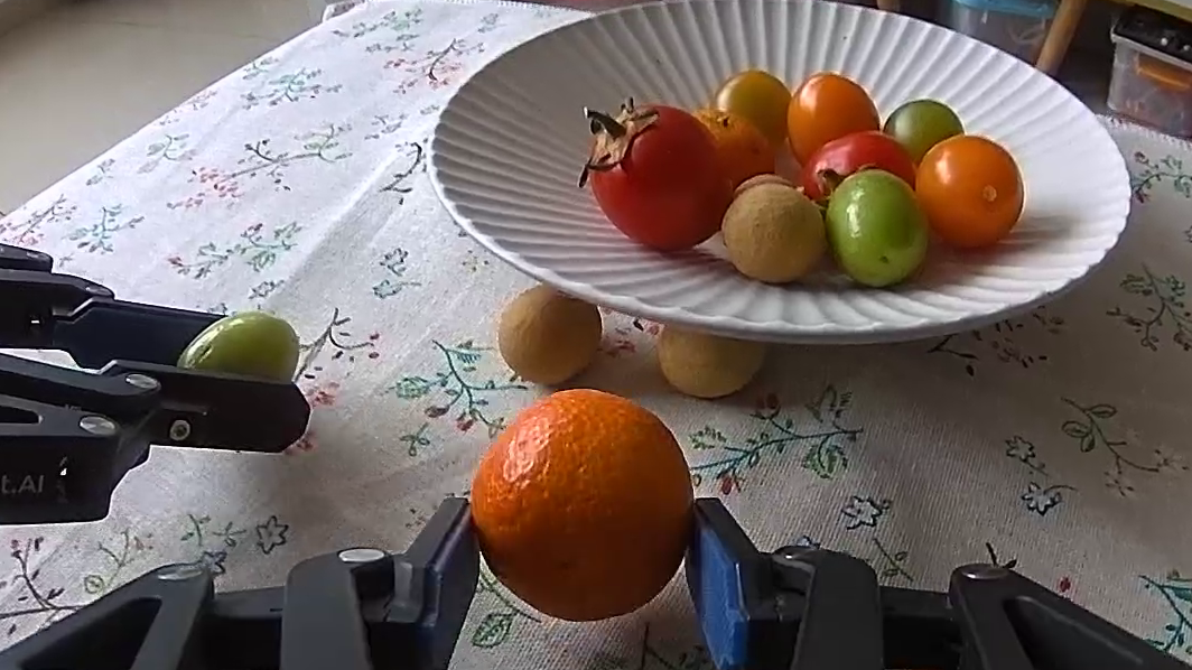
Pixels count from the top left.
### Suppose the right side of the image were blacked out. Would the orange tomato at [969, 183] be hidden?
Yes.

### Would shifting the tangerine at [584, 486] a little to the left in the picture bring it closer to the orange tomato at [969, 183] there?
No.

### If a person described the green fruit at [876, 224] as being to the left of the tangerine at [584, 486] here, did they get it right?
No.

